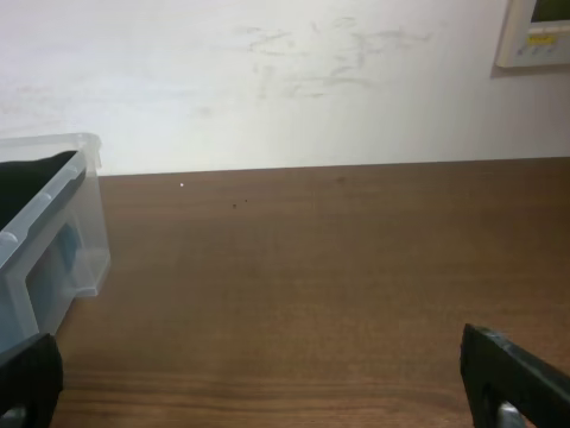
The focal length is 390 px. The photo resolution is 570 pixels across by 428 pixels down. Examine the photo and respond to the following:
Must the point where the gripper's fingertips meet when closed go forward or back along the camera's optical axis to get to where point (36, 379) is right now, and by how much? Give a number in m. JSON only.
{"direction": "back", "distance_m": 0.020}

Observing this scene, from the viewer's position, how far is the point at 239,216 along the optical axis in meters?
0.491

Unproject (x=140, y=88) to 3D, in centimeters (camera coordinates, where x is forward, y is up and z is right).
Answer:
(55.2, 18.6, -21.5)

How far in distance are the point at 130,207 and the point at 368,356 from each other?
0.368 metres

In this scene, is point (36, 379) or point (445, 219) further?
point (445, 219)

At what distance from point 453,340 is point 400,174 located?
326 mm

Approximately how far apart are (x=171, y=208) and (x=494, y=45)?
19.33 inches

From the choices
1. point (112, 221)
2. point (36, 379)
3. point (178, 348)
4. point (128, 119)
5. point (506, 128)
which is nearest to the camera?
point (36, 379)

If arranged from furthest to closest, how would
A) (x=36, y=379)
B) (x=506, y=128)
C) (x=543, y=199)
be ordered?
(x=506, y=128), (x=543, y=199), (x=36, y=379)

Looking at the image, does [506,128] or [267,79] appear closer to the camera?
[267,79]

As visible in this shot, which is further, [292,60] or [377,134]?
[377,134]

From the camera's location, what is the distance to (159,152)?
0.605m

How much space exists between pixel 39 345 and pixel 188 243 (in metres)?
0.364

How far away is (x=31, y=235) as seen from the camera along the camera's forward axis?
0.229 m

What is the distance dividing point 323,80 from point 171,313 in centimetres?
39.2

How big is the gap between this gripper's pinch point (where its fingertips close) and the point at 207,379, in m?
0.212

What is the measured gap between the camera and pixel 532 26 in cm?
53.3

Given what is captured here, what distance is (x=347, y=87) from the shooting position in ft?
1.873

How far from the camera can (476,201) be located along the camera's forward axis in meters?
0.527

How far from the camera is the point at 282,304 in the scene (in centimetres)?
35.3

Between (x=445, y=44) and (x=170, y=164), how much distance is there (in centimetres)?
43.9

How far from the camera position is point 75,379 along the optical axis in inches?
10.85

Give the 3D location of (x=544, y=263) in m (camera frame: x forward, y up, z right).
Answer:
(0.410, -0.049, 0.256)

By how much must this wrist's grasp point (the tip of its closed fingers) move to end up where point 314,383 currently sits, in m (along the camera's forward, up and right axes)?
(0.187, -0.088, 0.031)

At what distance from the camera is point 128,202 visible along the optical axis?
52.9 cm

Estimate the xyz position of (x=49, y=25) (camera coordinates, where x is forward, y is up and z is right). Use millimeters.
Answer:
(501, 263, -329)

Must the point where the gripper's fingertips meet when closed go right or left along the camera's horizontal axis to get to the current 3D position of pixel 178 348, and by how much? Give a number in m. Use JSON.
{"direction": "left", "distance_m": 0.076}
